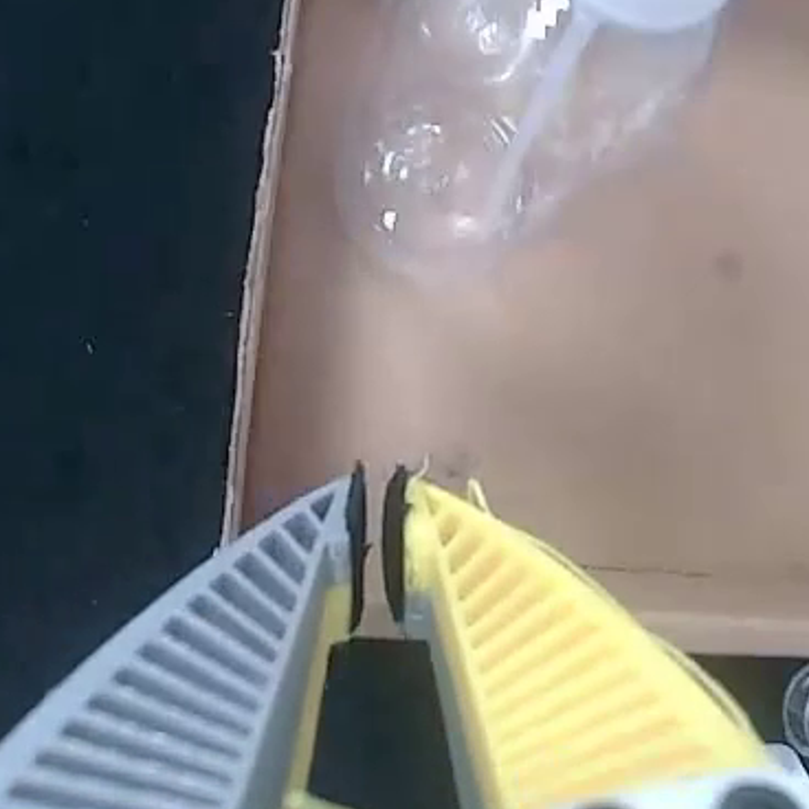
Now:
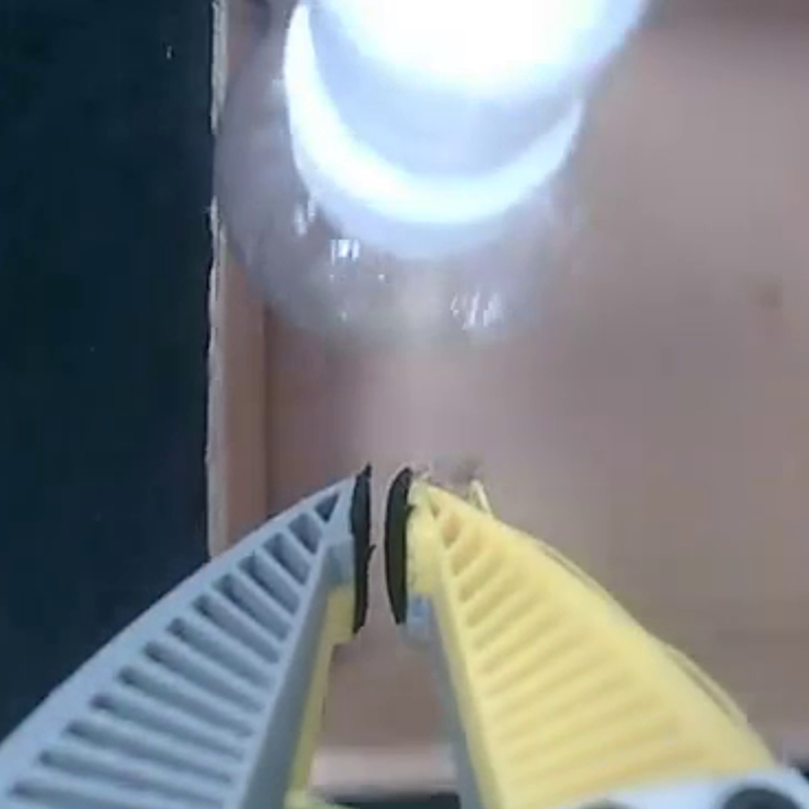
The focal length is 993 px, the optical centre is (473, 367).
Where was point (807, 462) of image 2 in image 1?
[749, 421]
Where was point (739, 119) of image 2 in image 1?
[713, 107]
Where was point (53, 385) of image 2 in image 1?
[49, 242]
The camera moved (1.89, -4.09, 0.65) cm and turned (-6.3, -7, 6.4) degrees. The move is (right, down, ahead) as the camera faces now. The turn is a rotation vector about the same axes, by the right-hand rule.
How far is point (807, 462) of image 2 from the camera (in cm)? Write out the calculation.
In image 1: (749, 421)
Lens distortion: small
Corrected for the turn = (749, 421) rotated by (6.3, 7, -6.4) degrees = (884, 272)
Parallax in y = 272 − 462 = -190 px
Pixels from centre = 272 − 367 = -95 px
Depth = (focal length × move down − pixels from centre × move ahead) ÷ parallax = (993 × (-4.09) − (-95) × 0.65) ÷ (-190) = (-4061.37 − (-61.75)) ÷ (-190) = -3999.62 ÷ (-190) = 21.1 cm
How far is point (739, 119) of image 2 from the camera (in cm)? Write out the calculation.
In image 1: (713, 107)
Lens distortion: small
Corrected for the turn = (713, 107) rotated by (6.3, 7, -6.4) degrees = (818, -60)
Parallax in y = -60 − 119 = -179 px
Pixels from centre = -60 − 367 = -427 px
Depth = (focal length × move down − pixels from centre × move ahead) ÷ parallax = (993 × (-4.09) − (-427) × 0.65) ÷ (-179) = (-4061.37 − (-277.55)) ÷ (-179) = -3783.82 ÷ (-179) = 21.1 cm
